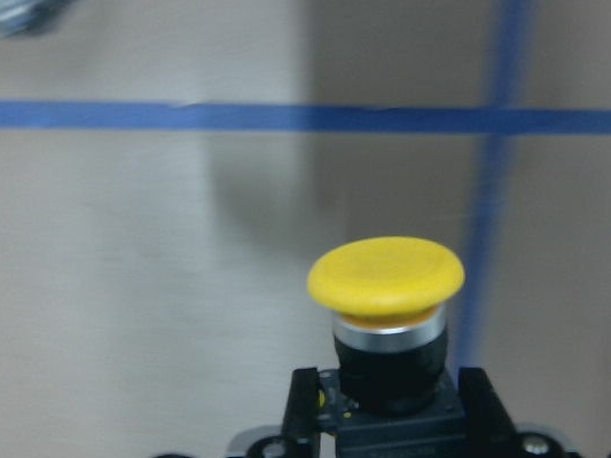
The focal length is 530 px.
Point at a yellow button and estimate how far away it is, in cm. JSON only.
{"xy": [377, 276], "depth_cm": 13.4}
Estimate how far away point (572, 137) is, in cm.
22.1
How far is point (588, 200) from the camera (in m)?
0.23
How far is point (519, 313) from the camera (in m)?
0.24
